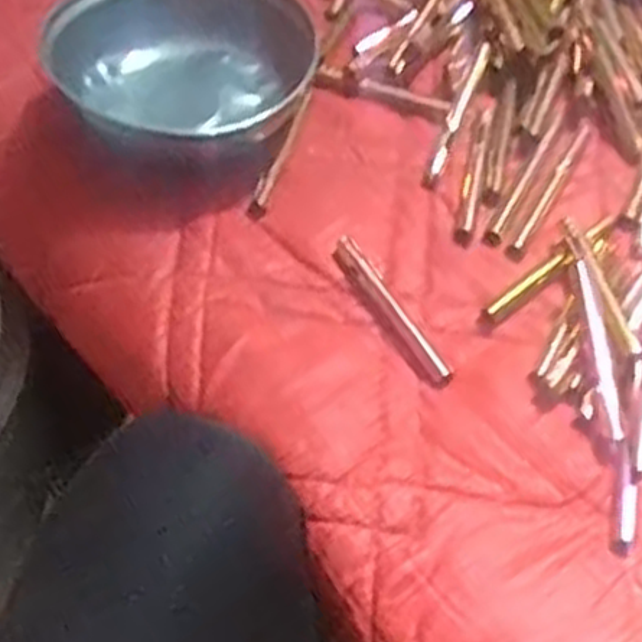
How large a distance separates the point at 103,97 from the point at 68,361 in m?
0.18

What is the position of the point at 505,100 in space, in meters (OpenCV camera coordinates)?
(0.099, -0.118, 0.554)

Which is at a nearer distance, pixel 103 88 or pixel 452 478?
pixel 452 478

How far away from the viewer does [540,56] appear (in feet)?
1.83

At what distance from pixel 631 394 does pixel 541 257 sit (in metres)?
0.09

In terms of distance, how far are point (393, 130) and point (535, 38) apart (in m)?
0.09

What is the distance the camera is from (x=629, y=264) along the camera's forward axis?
0.50 m

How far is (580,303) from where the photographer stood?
47.5 centimetres

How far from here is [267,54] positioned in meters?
0.58

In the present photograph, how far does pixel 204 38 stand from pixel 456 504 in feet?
1.03

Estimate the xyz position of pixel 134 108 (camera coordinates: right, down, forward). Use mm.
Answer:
(-103, -116, 562)

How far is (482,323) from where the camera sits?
48.1 cm

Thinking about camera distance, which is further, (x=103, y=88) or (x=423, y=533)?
(x=103, y=88)

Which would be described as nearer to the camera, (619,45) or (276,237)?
(276,237)

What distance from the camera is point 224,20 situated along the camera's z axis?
59.0 centimetres

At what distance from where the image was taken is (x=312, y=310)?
0.48m

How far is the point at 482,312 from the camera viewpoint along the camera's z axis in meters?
0.48

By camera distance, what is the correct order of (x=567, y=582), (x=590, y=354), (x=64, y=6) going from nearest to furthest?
(x=567, y=582) < (x=590, y=354) < (x=64, y=6)

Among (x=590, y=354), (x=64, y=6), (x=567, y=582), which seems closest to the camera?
(x=567, y=582)

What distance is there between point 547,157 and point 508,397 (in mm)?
148

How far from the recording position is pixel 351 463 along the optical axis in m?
0.43

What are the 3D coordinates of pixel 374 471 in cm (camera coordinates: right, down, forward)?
(2.3, 6.4, 42.7)

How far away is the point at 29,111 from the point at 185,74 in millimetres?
99
